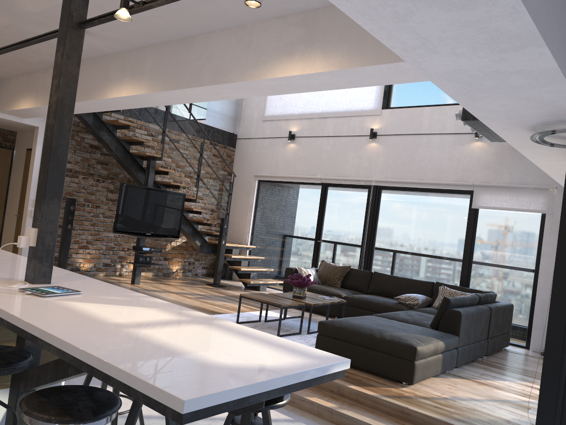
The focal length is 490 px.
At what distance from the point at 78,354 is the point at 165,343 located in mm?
299

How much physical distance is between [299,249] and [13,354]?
6.85m

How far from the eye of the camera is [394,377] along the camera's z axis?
4.10 m

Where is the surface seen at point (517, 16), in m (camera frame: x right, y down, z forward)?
(0.86, -0.74, 1.79)

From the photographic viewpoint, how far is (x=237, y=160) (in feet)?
33.0

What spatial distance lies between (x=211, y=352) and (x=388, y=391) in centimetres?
255

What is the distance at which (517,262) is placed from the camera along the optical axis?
6.64 metres

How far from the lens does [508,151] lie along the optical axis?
6757 mm

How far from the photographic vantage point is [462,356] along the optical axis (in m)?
4.90

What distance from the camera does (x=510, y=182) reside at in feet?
22.0

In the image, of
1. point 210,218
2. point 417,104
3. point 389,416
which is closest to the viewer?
point 389,416

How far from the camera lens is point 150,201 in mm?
7497

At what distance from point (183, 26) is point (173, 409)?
133 inches

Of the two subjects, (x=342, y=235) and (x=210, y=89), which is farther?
(x=342, y=235)

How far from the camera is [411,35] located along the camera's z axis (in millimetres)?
2079

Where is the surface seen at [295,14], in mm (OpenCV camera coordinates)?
(90, -1428, 3411)

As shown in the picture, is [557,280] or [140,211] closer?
[557,280]

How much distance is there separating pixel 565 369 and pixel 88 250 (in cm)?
685

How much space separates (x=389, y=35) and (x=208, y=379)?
5.17ft

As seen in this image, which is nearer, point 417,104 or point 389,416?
point 389,416

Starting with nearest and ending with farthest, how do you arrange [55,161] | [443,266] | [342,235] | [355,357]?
[55,161], [355,357], [443,266], [342,235]

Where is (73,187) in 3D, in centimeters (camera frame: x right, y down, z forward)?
(-322, -49, 753)

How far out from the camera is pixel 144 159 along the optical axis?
780cm
